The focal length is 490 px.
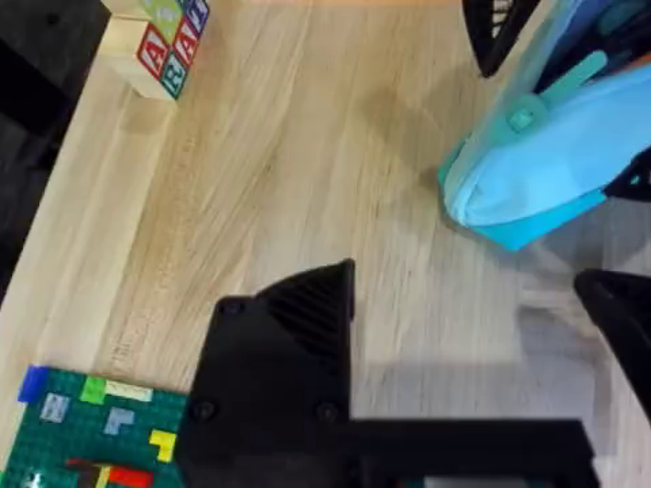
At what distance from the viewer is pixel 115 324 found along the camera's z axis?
1.159ft

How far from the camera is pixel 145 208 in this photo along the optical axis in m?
0.377

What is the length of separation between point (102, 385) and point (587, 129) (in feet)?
1.092

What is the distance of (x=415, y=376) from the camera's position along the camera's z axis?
0.984 ft

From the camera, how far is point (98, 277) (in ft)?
1.207

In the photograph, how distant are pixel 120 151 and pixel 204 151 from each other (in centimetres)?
7.0

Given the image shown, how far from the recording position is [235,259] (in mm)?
349

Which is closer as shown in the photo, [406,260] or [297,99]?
[406,260]

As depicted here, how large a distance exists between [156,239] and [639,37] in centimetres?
34.6

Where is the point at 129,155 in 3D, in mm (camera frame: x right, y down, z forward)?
(-151, -69, 395)

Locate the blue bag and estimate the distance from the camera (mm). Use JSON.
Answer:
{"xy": [577, 149], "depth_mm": 258}

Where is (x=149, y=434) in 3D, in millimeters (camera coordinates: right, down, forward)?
(-111, 121, 319)

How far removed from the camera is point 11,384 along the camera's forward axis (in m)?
0.357

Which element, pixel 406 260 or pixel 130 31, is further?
pixel 130 31

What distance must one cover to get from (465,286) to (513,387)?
0.066 metres

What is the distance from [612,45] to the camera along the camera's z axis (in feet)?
0.982

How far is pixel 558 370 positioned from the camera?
0.931 ft

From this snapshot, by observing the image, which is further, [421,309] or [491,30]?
[421,309]
